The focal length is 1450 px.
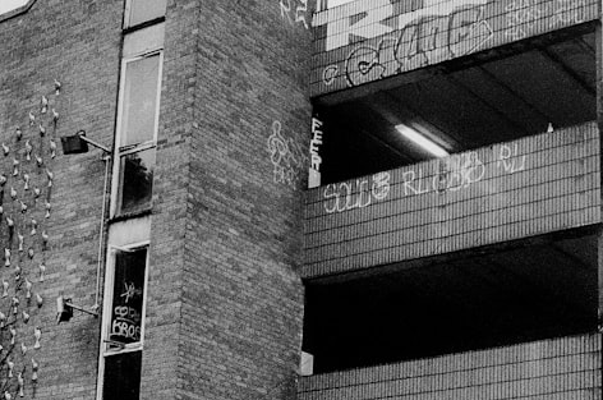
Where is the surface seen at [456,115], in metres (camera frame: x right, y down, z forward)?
(2.21, -1.20, 20.53)

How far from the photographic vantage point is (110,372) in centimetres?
1737

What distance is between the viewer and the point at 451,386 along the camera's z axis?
1691 cm

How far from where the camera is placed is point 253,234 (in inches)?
712

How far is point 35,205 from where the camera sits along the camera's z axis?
1905 centimetres

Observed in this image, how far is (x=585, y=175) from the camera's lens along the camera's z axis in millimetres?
16464

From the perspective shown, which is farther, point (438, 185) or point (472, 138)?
point (472, 138)

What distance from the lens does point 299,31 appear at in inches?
763

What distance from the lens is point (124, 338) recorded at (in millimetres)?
17401

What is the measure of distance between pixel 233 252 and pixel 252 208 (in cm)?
70

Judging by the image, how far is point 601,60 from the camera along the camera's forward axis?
655 inches

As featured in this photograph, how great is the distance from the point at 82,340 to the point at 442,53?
565 centimetres

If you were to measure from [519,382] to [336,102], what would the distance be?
16.3ft

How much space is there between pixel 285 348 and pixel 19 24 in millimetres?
6022

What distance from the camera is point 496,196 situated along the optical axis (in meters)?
17.3

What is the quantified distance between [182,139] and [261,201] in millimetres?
1405

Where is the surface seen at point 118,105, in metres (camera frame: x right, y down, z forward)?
(-2.31, -1.20, 18.54)

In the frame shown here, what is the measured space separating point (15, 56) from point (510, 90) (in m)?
6.79

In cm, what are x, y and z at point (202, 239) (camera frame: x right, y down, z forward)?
(-116, 46, 1729)
